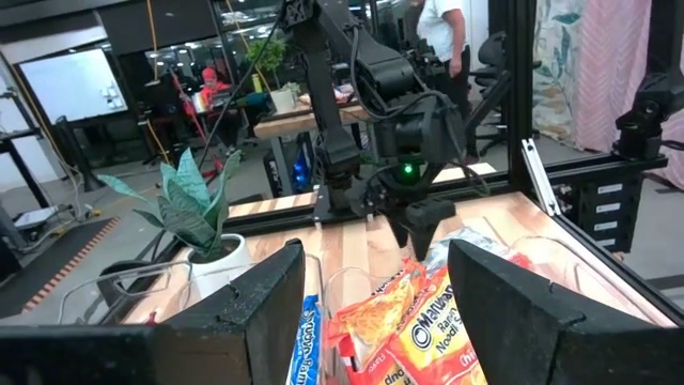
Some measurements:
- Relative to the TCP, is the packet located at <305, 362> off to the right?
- nope
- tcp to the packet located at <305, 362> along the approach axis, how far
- Moving straight along its axis, the tool tip reaches the level of the packet located at <305, 362> after 128 mm.
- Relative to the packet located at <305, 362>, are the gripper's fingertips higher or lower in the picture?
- The gripper's fingertips are higher in the picture.
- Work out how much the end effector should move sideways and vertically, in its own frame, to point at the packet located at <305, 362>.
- In the gripper frame, pointing the fingers straight at the packet located at <305, 362> calls for a shift of 44 mm to the left and 175 mm down.
